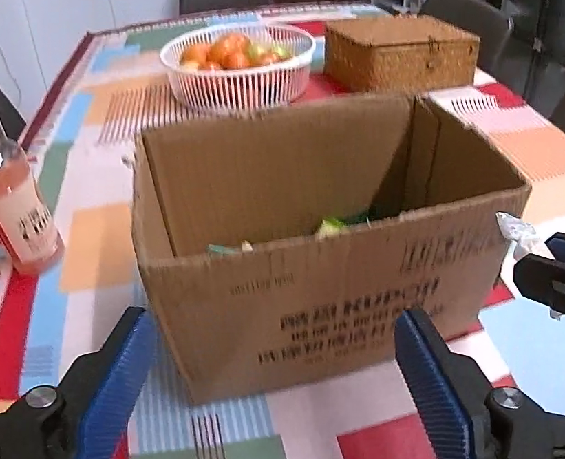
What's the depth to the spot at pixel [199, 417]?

28.3cm, roughly.

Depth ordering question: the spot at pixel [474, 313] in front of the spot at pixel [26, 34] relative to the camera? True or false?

true

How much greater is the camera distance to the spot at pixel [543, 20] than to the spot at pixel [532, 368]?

About 111.2cm further away.

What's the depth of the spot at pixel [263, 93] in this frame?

The spot at pixel [263, 93] sits about 59.1cm away.

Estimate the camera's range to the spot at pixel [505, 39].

Close to 73.4cm.

